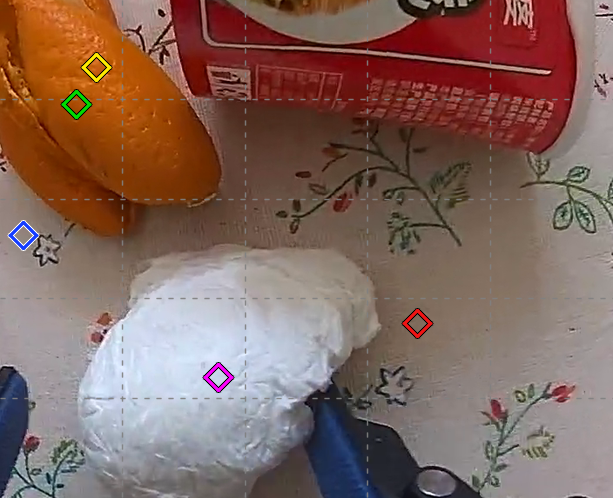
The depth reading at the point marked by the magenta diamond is ten centimetres.
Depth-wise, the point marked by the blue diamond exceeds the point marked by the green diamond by three centimetres.
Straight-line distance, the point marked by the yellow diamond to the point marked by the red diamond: ten centimetres.
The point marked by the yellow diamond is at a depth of eleven centimetres.
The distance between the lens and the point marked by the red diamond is thirteen centimetres.
